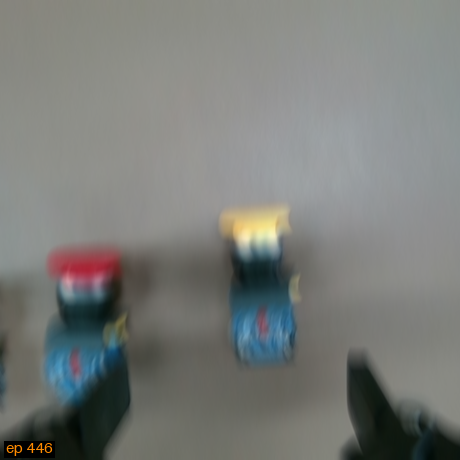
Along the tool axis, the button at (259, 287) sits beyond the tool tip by 43 millimeters.
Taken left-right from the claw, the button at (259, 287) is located 9 millimeters to the right.
